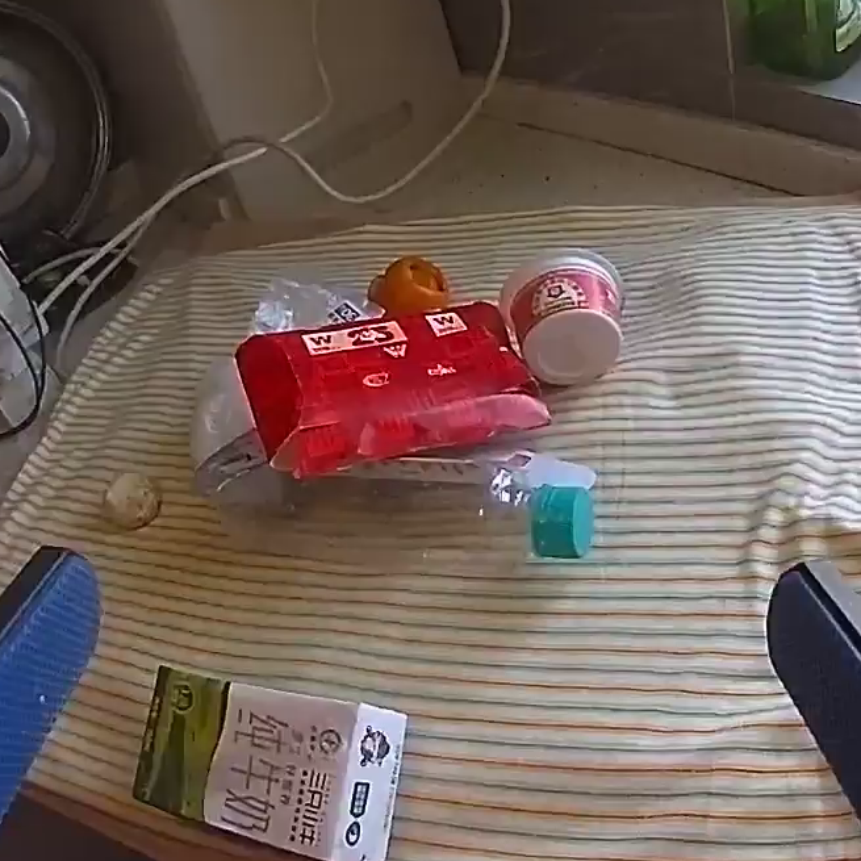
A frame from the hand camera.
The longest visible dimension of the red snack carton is 14.0cm.
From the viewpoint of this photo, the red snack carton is 38.2cm away.
